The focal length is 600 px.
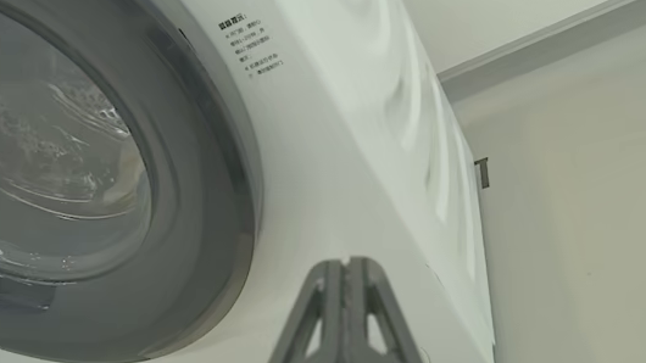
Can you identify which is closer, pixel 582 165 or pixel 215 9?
pixel 215 9

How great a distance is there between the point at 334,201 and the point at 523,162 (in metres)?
0.504

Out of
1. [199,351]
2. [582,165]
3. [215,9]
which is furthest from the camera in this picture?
[582,165]

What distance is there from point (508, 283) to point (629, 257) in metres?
0.140

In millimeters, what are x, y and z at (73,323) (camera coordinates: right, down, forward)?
(-240, 137, 589)

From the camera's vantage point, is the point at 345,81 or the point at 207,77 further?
the point at 345,81

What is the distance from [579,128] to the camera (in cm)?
90.3

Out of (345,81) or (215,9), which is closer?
(215,9)

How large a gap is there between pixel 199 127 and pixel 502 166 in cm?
62.0

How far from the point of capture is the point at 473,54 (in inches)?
41.93

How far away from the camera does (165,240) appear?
20.24 inches

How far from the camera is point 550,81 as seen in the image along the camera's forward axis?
105.5cm

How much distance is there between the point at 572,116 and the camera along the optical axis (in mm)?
936

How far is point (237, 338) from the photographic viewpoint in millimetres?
624

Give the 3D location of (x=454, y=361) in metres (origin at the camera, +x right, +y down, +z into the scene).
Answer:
(0.133, 0.183, 0.603)

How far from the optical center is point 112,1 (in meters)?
0.386

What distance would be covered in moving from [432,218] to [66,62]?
33.3 cm

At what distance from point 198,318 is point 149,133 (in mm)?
186

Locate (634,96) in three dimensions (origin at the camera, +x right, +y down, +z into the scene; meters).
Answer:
(0.472, -0.128, 0.896)

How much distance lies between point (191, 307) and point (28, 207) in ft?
0.700

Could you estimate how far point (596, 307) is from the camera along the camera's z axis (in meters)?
0.643

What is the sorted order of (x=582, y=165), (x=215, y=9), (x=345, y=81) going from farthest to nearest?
1. (x=582, y=165)
2. (x=345, y=81)
3. (x=215, y=9)

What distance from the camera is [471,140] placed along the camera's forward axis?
103.8 centimetres
